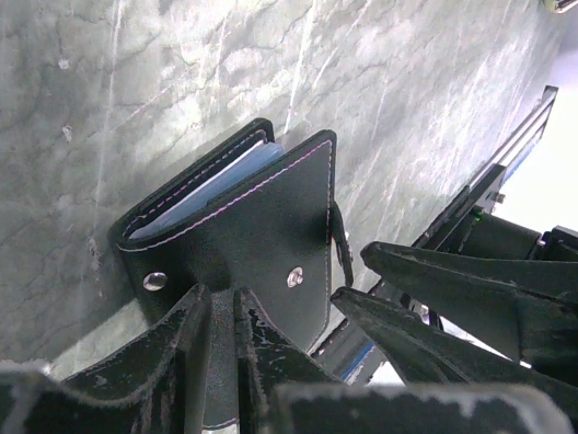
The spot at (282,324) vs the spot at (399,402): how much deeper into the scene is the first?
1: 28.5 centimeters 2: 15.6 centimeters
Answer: 2
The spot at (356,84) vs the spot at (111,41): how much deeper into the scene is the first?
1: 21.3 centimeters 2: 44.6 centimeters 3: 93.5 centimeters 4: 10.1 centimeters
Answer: 4
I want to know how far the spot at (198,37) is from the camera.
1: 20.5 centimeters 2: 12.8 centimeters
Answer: 2
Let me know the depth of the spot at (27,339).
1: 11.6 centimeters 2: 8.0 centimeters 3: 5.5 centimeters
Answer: 1
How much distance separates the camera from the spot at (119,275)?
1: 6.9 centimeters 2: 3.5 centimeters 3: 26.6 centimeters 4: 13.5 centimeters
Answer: 4
